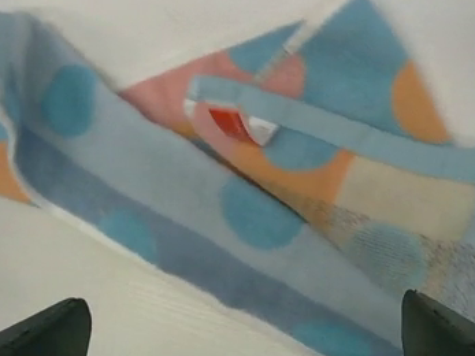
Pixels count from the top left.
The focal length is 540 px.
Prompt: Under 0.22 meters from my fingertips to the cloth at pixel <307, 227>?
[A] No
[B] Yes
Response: B

